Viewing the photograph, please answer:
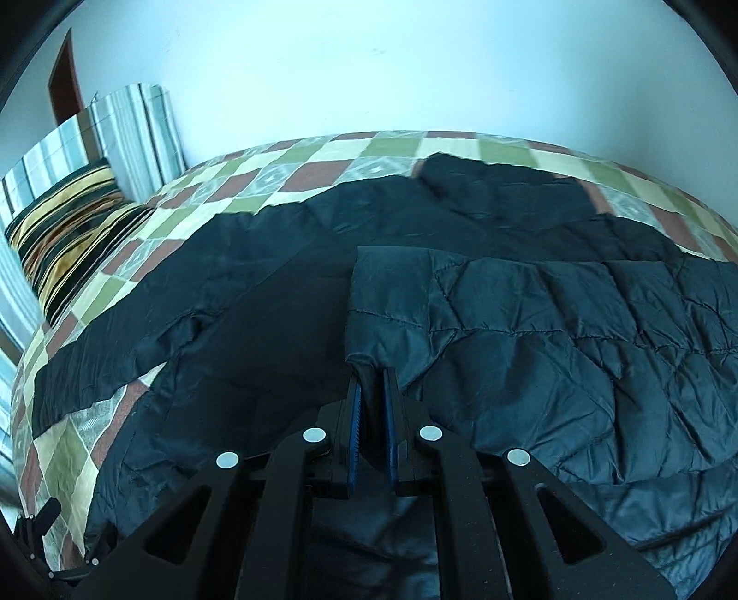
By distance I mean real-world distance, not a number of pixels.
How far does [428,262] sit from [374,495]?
5.17 inches

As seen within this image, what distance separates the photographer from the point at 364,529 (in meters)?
0.097

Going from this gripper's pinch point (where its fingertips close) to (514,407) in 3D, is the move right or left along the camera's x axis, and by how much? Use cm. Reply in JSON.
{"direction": "right", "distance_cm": 6.6}

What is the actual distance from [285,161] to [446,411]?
0.532m

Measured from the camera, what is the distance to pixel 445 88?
0.432 metres

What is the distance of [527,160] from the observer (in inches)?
14.03

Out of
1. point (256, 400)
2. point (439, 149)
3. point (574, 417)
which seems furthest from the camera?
point (439, 149)

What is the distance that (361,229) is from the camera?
0.803 ft

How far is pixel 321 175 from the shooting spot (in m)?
0.399

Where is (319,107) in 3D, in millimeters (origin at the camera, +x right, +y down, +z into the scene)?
(-123, -482, 541)

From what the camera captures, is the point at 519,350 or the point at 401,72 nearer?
the point at 519,350

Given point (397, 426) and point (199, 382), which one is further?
point (199, 382)

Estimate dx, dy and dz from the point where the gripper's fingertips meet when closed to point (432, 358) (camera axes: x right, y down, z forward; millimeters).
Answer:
(30, -12, 11)

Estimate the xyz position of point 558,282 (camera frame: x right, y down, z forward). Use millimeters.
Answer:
(125, -19, 159)

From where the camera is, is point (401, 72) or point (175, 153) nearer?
point (401, 72)

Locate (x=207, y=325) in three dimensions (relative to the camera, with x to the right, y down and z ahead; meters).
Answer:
(-0.132, 0.012, 0.200)

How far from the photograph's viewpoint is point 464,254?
20.5 cm

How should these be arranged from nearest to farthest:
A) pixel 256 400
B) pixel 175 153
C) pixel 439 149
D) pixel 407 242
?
pixel 256 400, pixel 407 242, pixel 439 149, pixel 175 153

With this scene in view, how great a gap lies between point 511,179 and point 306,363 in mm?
281

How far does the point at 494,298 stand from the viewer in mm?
156

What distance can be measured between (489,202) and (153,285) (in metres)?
0.367

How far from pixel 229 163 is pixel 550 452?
79.3cm

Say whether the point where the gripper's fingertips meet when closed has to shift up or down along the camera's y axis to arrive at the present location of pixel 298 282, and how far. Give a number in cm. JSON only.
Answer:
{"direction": "up", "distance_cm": 5.7}

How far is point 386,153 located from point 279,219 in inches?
10.14

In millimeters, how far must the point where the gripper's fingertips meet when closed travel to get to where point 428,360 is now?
31

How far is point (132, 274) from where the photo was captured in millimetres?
337

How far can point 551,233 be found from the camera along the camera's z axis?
208 mm
